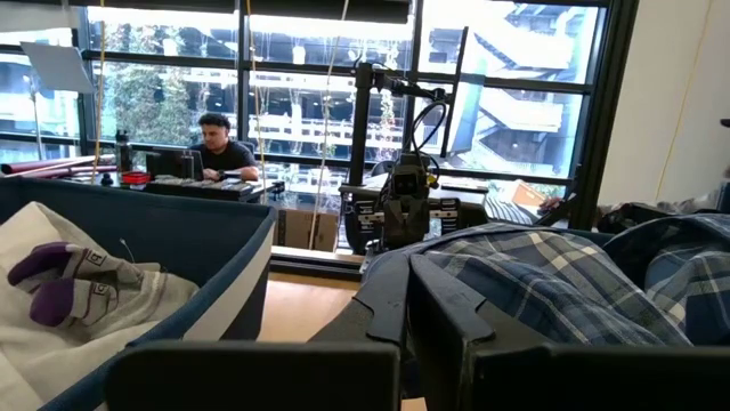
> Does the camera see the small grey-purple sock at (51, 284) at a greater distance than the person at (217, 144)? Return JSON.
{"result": false}
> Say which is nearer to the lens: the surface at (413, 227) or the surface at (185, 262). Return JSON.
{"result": "surface at (185, 262)"}
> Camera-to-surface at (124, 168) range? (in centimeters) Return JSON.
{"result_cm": 256.5}
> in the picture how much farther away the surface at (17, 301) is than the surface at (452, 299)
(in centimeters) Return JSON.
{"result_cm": 14.7}
